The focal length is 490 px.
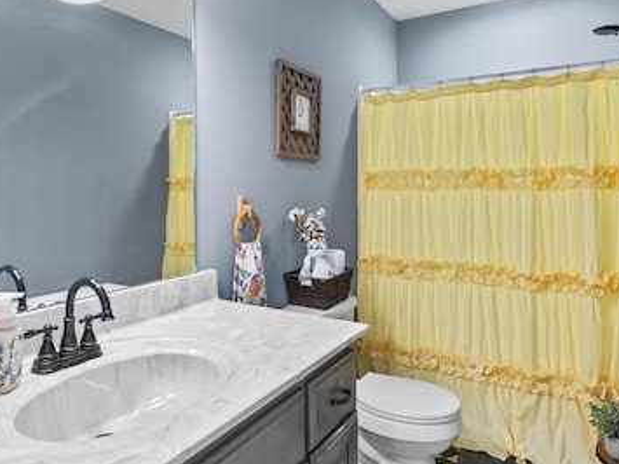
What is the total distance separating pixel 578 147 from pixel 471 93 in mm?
508

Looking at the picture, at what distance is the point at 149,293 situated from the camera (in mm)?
1434

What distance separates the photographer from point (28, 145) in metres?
1.09

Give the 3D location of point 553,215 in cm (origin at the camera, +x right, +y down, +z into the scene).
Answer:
(105, -8, 222)

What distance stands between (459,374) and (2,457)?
83.1 inches

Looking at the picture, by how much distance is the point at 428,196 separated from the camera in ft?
8.08

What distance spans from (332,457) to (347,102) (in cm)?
196

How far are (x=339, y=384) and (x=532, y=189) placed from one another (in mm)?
1448

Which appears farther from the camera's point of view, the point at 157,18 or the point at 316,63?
the point at 316,63

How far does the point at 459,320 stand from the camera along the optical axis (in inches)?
95.1

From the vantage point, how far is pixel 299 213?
2197 millimetres

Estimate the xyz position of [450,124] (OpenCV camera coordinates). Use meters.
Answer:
(0.67, -0.53, 2.39)

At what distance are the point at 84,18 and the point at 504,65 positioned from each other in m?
2.77

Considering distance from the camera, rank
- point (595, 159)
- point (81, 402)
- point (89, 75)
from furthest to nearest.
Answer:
1. point (595, 159)
2. point (89, 75)
3. point (81, 402)

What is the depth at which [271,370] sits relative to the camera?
104 cm

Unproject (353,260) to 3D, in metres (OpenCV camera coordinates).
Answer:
(0.23, 0.15, 2.78)

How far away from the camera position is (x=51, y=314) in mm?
1142

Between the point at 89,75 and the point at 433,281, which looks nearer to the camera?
the point at 89,75

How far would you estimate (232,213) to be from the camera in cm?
184

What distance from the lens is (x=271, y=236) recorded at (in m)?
2.09

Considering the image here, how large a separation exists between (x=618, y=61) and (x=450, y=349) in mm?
1447

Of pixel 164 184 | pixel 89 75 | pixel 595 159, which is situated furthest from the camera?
pixel 595 159
